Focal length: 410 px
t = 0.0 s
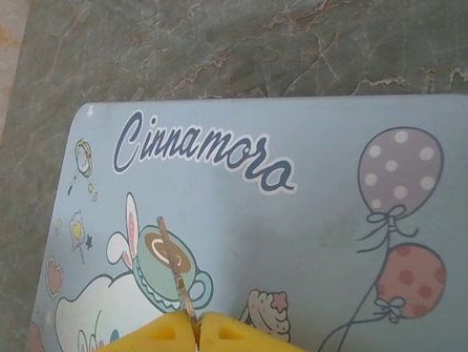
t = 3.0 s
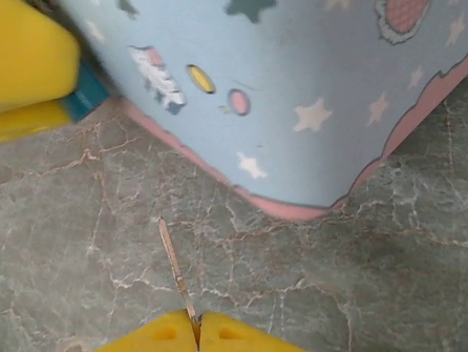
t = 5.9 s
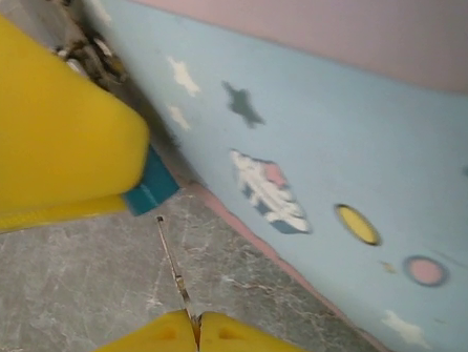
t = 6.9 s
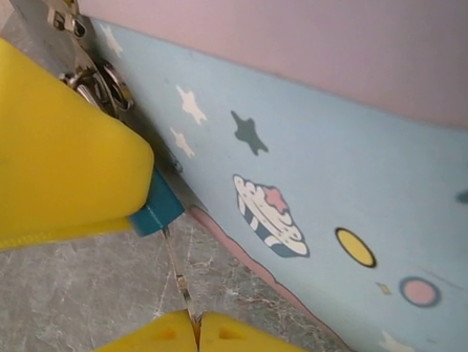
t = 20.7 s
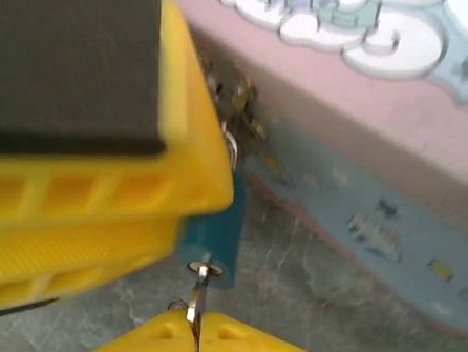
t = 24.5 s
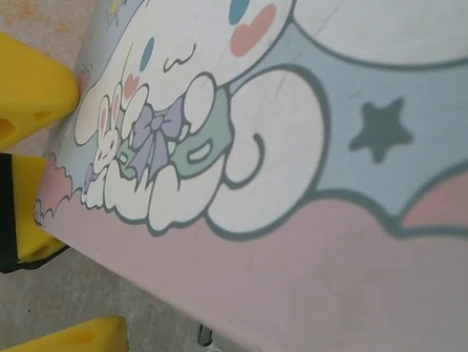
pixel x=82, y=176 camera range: 10.1 centimetres.
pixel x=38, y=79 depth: 12.0 centimetres.
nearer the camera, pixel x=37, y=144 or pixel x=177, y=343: Pixel x=177, y=343.
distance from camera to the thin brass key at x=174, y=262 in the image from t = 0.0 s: 11.7 centimetres.
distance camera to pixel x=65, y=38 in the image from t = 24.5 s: 59.0 centimetres.
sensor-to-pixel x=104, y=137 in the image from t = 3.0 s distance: 21.0 centimetres.
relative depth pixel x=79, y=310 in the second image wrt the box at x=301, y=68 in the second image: 11.5 centimetres.
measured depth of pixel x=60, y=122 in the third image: 6.6 centimetres.
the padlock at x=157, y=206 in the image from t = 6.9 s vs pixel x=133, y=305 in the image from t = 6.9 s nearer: The padlock at x=157, y=206 in the image from t = 6.9 s.
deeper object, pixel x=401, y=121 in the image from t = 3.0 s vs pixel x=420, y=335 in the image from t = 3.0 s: Pixel x=420, y=335 in the image from t = 3.0 s.
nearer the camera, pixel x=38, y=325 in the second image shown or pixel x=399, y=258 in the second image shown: Pixel x=399, y=258 in the second image shown.
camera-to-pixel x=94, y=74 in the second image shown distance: 11.7 centimetres.
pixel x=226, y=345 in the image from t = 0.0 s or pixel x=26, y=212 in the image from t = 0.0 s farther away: Pixel x=26, y=212 in the image from t = 0.0 s.
